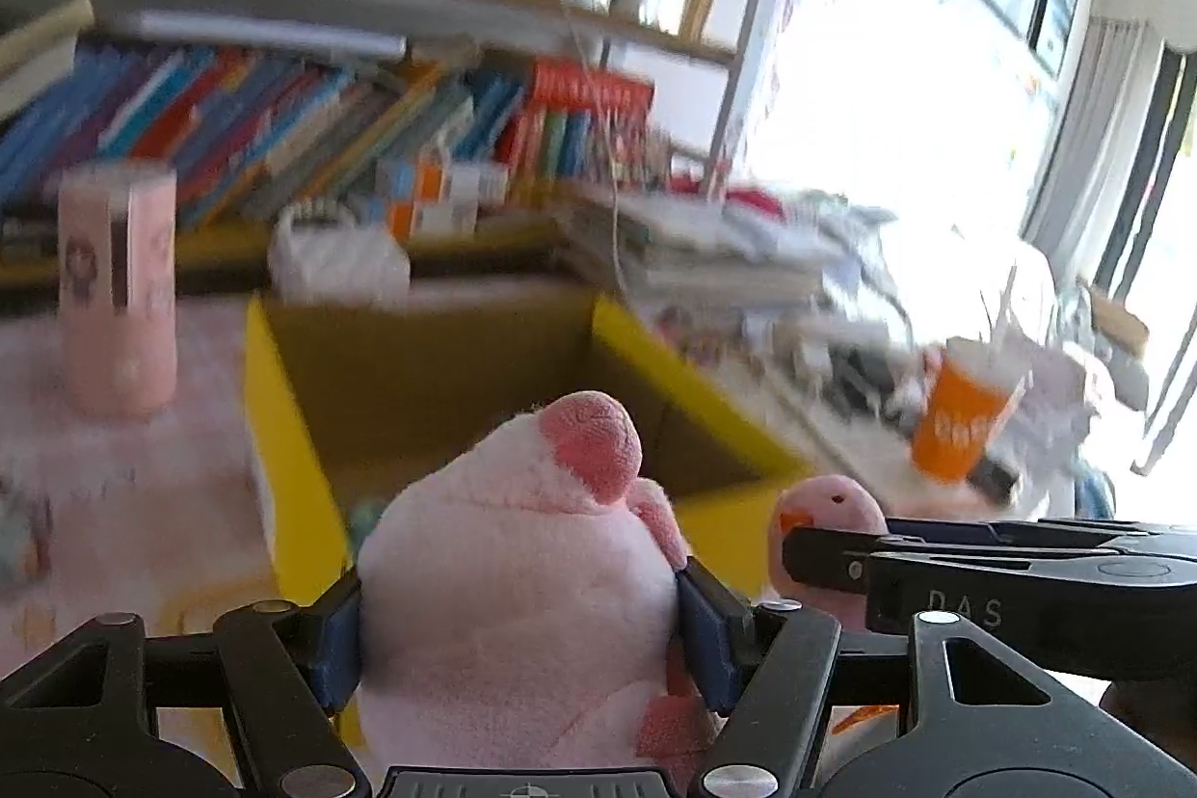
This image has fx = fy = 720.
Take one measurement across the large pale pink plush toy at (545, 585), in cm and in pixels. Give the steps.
Physical size ≈ 5.5 cm
Endpoints: (360, 585), (676, 585)
Apparent size = 676 − 360 = 316 px
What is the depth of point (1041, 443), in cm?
91.4
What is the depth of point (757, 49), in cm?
88.0
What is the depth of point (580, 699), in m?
0.11
